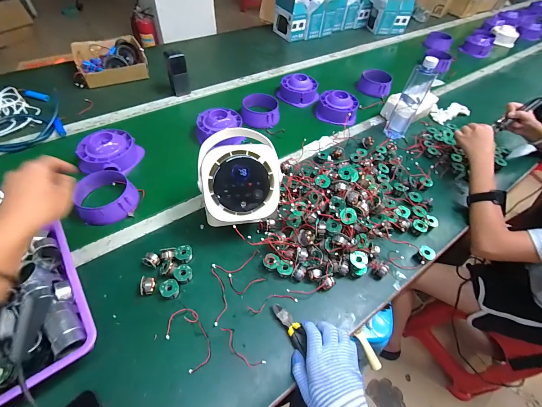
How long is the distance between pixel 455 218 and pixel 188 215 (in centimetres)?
65.3

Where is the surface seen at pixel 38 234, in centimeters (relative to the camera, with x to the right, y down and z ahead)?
(-40.7, 5.5, 46.0)

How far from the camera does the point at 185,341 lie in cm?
43.4

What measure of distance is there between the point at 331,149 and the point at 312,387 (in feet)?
1.95

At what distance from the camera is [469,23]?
172.2cm

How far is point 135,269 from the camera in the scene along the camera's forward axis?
0.51 m

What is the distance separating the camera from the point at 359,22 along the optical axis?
1.38 metres

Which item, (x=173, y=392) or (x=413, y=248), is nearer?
(x=173, y=392)

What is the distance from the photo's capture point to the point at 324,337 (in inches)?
16.42

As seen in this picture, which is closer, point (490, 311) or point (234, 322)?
point (234, 322)

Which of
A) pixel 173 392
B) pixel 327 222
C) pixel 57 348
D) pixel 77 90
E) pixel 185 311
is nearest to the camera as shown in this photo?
pixel 57 348

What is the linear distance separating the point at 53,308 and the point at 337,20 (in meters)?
1.55

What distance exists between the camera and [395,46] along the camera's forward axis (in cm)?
143.8

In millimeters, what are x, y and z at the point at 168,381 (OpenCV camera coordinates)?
(-157, 271, 400)

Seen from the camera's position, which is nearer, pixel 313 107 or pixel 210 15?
pixel 313 107

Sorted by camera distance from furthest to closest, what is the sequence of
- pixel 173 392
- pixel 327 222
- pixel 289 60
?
pixel 289 60
pixel 327 222
pixel 173 392

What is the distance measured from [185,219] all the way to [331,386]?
41.9cm

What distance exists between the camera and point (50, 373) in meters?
0.34

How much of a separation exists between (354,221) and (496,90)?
964mm

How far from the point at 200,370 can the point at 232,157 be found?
0.35 meters

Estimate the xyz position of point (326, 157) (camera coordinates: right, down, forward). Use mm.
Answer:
(157, -130, 742)

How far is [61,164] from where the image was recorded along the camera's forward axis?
1.337 feet

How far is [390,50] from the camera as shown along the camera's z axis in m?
1.47
